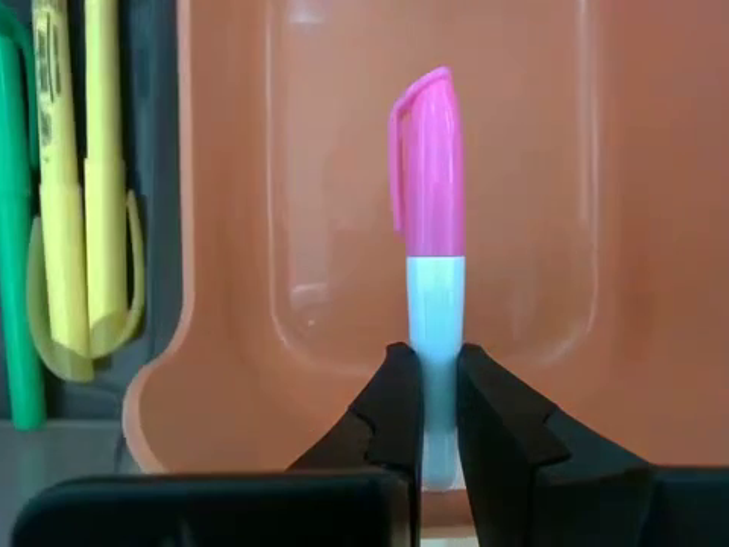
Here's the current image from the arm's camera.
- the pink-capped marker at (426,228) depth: 9 centimetres
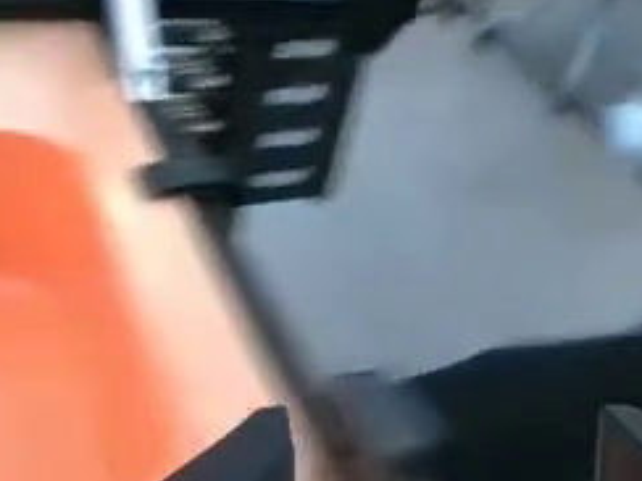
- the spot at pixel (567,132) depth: 237 centimetres
